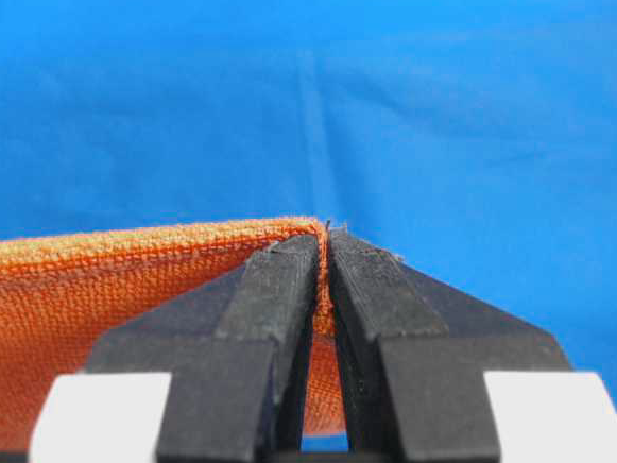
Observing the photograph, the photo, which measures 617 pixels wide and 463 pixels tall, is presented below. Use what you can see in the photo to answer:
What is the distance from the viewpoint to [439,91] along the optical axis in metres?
0.387

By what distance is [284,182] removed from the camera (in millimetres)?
361

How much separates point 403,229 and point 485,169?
0.195 feet

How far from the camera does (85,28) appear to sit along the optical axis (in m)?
0.405

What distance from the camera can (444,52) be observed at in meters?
0.399

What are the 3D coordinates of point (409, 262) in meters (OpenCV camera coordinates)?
(0.051, 0.016, 0.342)

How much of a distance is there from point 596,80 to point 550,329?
158 mm

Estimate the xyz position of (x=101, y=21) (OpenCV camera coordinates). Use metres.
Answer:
(-0.126, -0.128, 0.407)

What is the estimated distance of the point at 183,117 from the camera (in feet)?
1.241

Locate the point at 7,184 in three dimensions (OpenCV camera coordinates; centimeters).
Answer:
(-16.1, -2.5, 35.9)

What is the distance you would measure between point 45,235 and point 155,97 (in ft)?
0.327

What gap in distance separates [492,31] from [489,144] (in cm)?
8.2

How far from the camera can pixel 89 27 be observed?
0.405m

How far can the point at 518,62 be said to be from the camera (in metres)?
0.397

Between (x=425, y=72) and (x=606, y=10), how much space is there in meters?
0.126

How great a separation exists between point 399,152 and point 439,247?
0.059 metres

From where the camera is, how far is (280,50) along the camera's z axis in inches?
15.70

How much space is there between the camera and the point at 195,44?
1.314 feet
